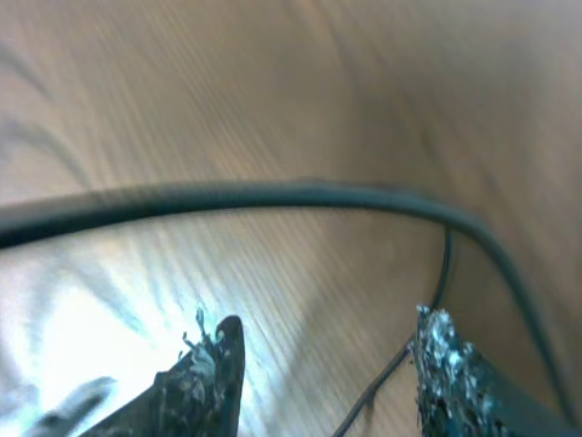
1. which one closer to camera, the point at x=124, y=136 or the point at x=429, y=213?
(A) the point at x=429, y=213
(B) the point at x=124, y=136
A
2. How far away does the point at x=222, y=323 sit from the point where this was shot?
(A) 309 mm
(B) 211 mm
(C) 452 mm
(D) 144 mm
B
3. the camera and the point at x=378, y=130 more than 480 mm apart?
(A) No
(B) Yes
A
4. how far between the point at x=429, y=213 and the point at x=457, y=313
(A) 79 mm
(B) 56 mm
B
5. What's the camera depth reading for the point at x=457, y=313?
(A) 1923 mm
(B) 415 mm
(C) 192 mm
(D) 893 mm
C
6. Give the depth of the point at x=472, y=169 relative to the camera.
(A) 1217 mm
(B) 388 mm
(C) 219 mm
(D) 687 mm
C
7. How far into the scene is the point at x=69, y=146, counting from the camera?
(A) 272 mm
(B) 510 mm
A
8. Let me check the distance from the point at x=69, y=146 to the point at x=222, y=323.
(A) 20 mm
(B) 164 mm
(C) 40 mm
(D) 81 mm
B
